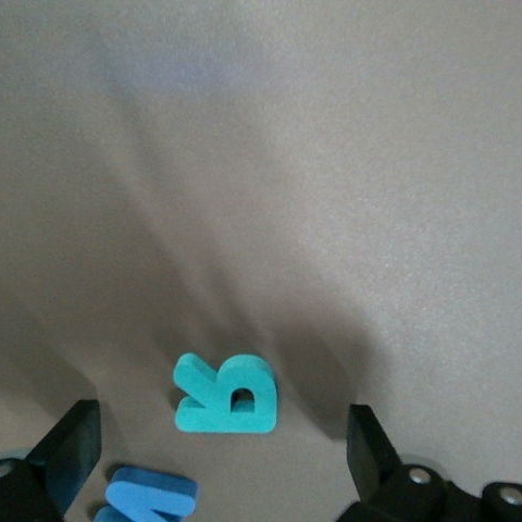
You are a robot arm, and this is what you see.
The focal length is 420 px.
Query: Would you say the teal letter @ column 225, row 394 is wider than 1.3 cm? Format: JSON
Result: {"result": true}
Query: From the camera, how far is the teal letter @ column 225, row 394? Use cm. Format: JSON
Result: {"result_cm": 13.9}
